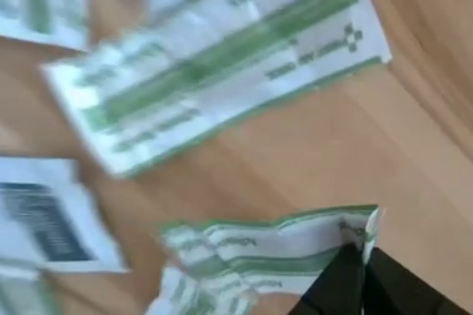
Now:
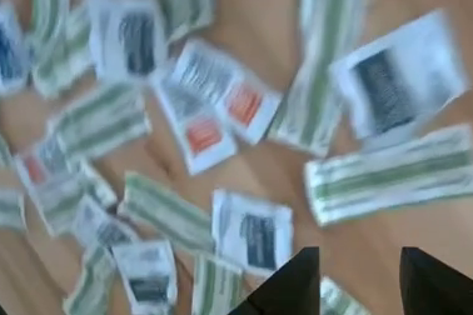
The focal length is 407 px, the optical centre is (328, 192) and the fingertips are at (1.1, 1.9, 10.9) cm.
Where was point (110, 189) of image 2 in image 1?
out of view
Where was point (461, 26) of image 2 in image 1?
out of view
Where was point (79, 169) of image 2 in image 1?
out of view
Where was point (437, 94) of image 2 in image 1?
out of view
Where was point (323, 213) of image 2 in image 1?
[119, 153]
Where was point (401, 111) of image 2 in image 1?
out of view
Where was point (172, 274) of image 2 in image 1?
out of view
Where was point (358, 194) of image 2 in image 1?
[170, 110]
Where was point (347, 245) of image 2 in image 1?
[184, 196]
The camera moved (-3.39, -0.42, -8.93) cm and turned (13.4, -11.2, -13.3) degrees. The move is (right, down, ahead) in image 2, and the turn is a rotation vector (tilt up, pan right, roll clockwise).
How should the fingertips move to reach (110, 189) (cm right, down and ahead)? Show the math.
Same point in image 1: out of view, so can't triangulate
Depth by eye: about 27.6 cm
Right of the camera = (x - centre x) * depth / focal length = (110 - 328) * 27.6 / 407 = -14.8 cm
Down from the camera = (y - centre y) * depth / focal length = (189 - 192) * 27.6 / 407 = -0.2 cm
From the fingertips = (right, down, depth) - fingertips = (-14.8, -0.2, 27.6) - (1.1, 1.9, 10.9) = (-15.9, -2.1, 16.7) cm
Between the fingers? no
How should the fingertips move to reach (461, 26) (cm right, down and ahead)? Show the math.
Same point in image 1: out of view, so can't triangulate
Depth by eye: about 17.5 cm
Right of the camera = (x - centre x) * depth / focal length = (461 - 328) * 17.5 / 407 = 5.7 cm
Down from the camera = (y - centre y) * depth / focal length = (26 - 192) * 17.5 / 407 = -7.1 cm
From the fingertips = (right, down, depth) - fingertips = (5.7, -7.1, 17.5) - (1.1, 1.9, 10.9) = (4.6, -9.0, 6.6) cm
Between the fingers? no
